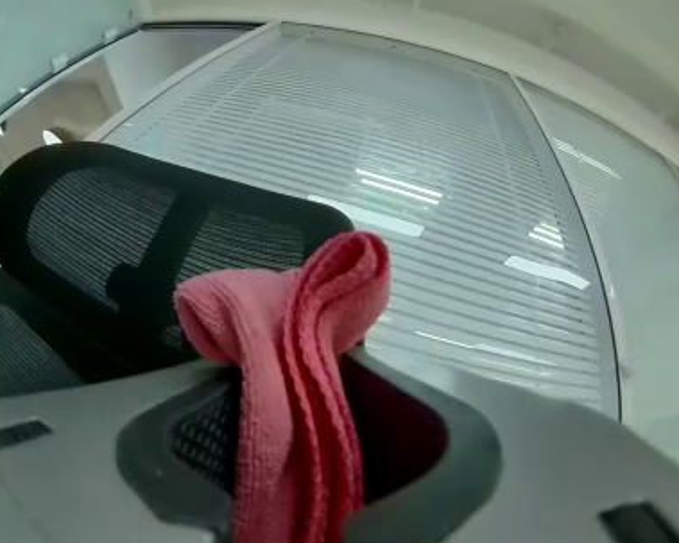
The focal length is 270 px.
estimated depth of pixel (187, 49):
104.5cm
distance from camera to pixel (221, 237):
19.5cm
pixel (484, 312) depth estimate:
39.0cm
more remote of pixel (187, 241) and pixel (513, 4):
Pixel (513, 4)
depth separation pixel (524, 332) to pixel (212, 146):
12.0cm
